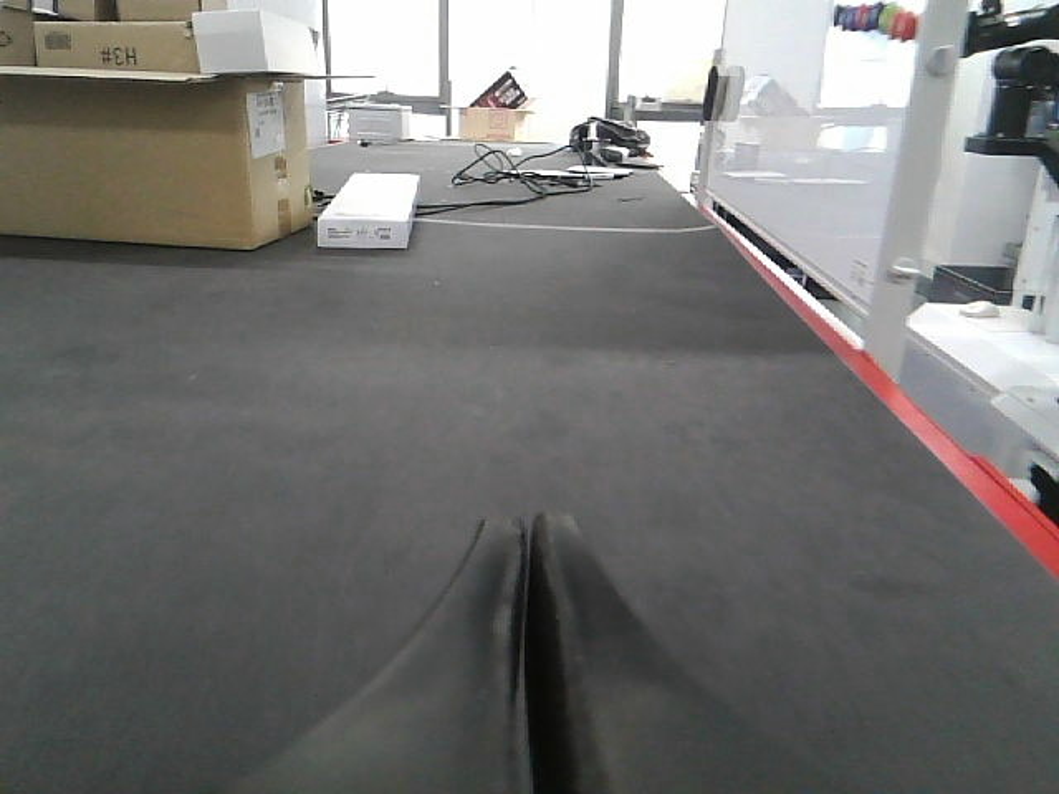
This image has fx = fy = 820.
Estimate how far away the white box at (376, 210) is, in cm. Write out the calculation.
Physical size ~ 13.9 cm
Opposite edges: (325, 210), (414, 210)
Size in the image = 414 - 325 = 89 px
Distance from the camera = focal length * physical size / size in the image = 820 * 13.9 / 89 = 128.1 cm
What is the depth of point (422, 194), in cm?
184.8
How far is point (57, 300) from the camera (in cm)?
93.3
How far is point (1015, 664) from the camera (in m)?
0.393
